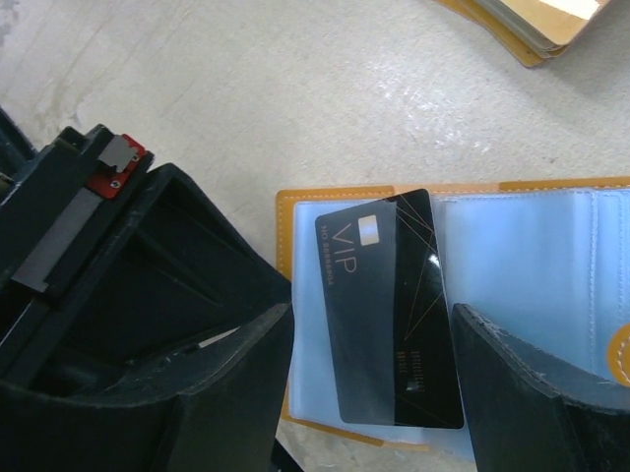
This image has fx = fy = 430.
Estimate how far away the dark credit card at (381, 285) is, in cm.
15.5
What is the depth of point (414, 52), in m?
0.171
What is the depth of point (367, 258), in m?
0.158
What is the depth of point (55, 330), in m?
0.102
